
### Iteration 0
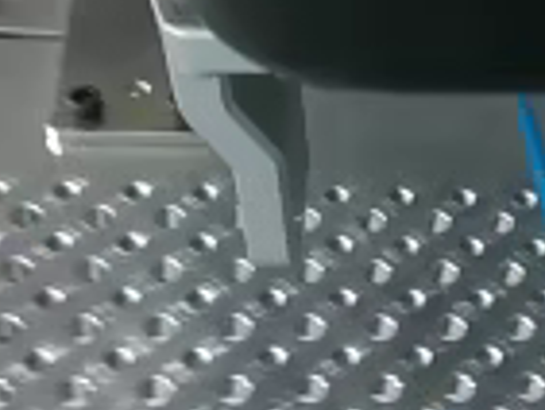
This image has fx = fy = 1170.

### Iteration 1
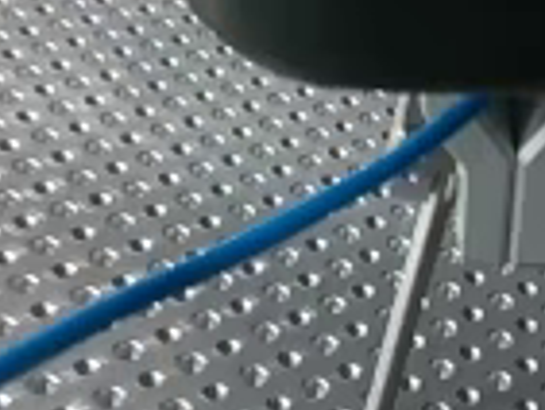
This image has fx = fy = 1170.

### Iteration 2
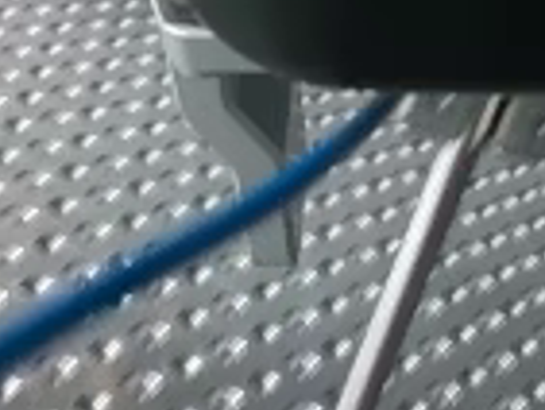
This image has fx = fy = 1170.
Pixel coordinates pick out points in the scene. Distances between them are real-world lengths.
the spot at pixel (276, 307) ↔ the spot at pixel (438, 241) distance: 12 centimeters.
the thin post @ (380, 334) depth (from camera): 23 centimeters.
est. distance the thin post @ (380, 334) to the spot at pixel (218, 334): 9 centimeters.
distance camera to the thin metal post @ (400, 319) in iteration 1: 32 centimeters.
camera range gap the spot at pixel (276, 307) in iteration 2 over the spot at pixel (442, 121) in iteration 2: 12 centimeters.
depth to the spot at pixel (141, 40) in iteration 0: 40 centimeters.
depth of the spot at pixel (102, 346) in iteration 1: 38 centimeters.
